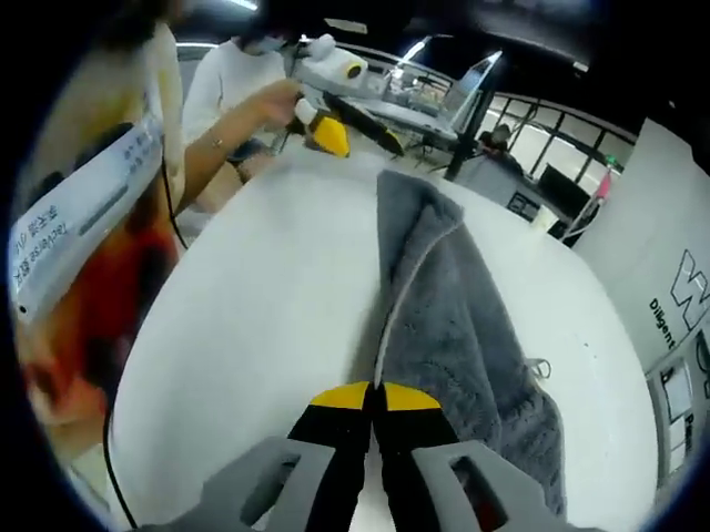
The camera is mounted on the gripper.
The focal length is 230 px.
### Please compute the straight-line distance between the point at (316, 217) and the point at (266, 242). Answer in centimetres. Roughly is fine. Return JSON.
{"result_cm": 7}

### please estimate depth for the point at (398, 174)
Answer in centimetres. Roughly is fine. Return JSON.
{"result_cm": 43}

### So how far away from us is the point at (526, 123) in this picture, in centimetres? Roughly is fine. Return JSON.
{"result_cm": 331}

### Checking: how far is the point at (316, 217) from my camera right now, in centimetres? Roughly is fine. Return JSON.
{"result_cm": 27}

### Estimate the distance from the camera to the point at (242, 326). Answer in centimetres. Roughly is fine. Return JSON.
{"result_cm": 15}

